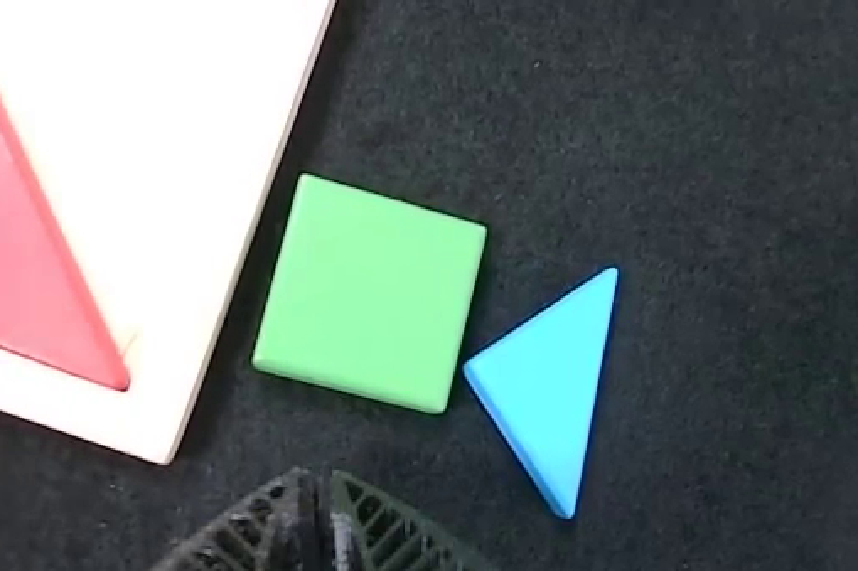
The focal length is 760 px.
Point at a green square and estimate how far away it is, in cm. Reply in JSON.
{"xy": [370, 302], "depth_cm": 14.2}
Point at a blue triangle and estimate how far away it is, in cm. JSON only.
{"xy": [533, 379], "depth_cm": 14.6}
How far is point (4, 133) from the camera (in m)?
0.135
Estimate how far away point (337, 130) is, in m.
0.152
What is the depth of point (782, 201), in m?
0.162
